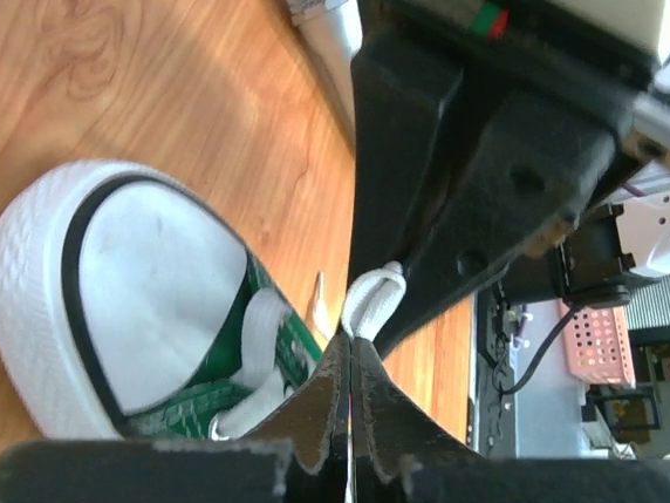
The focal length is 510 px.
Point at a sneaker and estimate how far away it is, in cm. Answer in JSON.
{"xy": [155, 342], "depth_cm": 13.1}
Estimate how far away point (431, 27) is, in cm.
9.6
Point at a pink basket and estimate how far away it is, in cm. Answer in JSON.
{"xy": [596, 333], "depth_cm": 84.1}
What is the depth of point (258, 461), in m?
0.033
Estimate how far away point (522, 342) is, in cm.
60.6
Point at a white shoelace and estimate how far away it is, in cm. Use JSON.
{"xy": [376, 293], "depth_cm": 14.3}
